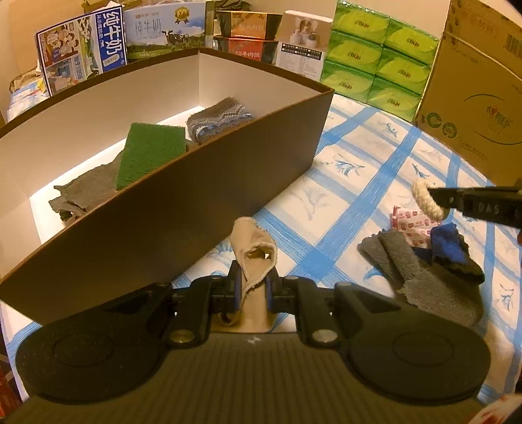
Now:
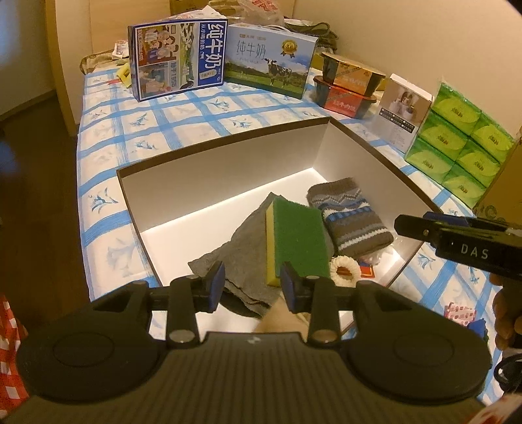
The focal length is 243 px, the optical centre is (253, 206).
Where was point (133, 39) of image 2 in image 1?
[38, 45]
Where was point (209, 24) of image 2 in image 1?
[104, 14]
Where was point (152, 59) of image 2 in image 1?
[56, 58]
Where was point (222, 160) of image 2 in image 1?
[85, 107]
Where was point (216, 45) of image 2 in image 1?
[114, 31]
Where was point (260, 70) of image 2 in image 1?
[159, 44]
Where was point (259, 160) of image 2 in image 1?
[126, 102]
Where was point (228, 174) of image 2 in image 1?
[96, 120]
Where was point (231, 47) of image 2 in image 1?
[130, 30]
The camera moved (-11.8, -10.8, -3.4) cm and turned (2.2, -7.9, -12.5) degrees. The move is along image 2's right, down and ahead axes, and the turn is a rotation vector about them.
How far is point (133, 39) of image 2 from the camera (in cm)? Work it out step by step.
Same point in image 1: (38, 45)
Lens distortion: too large to triangulate
Depth ≈ 45.7 cm
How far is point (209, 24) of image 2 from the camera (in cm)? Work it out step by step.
Same point in image 1: (104, 14)
Lens distortion: too large to triangulate
Depth ≈ 54.7 cm
